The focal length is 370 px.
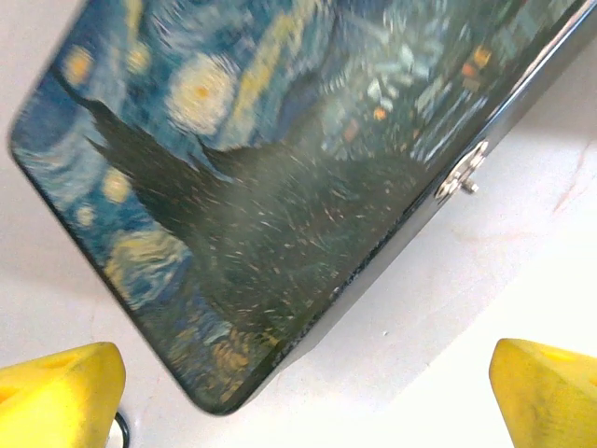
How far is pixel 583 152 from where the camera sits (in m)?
0.164

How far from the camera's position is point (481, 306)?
17.5 centimetres

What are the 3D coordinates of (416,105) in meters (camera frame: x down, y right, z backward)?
(-0.035, 0.035, -0.109)

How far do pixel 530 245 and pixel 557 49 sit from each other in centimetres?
10.0

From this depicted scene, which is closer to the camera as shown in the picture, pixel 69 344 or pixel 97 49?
pixel 97 49

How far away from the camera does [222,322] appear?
0.426 ft

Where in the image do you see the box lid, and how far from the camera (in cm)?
(280, 188), 12.5 cm

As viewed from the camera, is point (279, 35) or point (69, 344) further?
point (69, 344)

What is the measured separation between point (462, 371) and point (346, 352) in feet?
0.189

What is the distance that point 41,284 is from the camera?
292 millimetres

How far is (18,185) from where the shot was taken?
0.313m

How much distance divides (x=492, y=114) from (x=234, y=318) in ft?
0.338

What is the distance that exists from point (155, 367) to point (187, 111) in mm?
181

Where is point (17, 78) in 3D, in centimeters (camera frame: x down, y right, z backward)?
(-12.8, -25.3, -32.5)

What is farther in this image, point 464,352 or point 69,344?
point 69,344

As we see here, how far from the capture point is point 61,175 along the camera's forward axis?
6.61 inches

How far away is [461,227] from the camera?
181 millimetres

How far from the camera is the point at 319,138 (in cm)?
12.1
